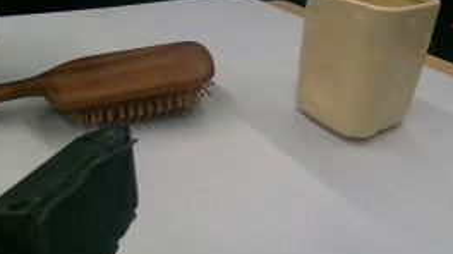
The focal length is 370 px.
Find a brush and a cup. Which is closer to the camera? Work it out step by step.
Brush: at (127, 84), depth ≈ 27.8 cm
Cup: at (371, 18), depth ≈ 24.8 cm
Comparison: 24.8 < 27.8
Closer: cup
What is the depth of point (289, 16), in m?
0.60
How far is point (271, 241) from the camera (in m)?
0.21
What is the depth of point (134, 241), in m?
0.21
